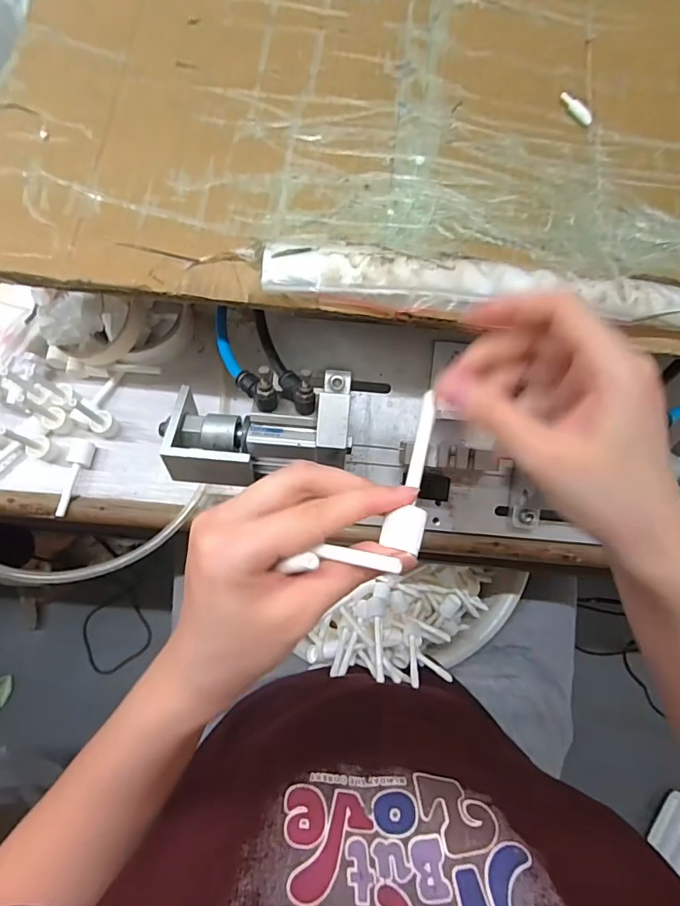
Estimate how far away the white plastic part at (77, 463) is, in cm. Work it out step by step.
Endpoints: (85, 439), (58, 518)
Physical span: about 6.9 cm
Span in pixels = sqrt((85 - 58)^2 + (518 - 439)^2) = 83 px
Focal length: about 470 px
Distance = focal length * physical span / span in pixels = 470 * 6.9 / 83 = 39.1 cm
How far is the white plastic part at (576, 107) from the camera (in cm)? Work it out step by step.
Endpoints: (560, 94), (591, 124)
Physical span: about 3.0 cm
Span in pixels = sqrt((591 - 560)^2 + (124 - 94)^2) = 43 px
Distance = focal length * physical span / span in pixels = 470 * 3.0 / 43 = 32.8 cm
